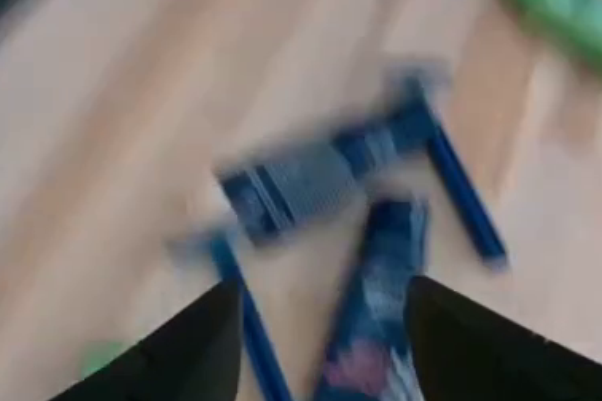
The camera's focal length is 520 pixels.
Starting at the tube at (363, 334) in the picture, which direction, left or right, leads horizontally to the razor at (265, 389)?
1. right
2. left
2
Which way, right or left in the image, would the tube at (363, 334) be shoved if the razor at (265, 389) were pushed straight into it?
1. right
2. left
1
